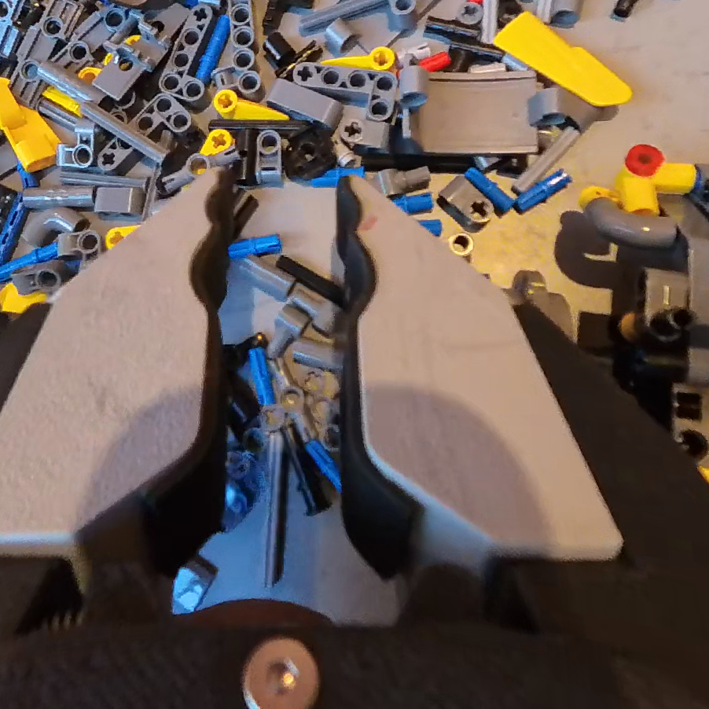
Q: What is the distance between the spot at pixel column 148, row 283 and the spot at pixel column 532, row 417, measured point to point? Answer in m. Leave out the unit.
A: 0.058
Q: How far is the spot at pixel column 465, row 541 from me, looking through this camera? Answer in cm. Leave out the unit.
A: 7.0
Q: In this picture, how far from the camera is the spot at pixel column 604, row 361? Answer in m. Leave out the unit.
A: 0.159
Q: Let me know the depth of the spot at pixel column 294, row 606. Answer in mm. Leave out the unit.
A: 184
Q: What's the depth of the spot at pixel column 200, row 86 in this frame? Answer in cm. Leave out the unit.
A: 18.0
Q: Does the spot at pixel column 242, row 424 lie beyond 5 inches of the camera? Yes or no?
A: Yes.
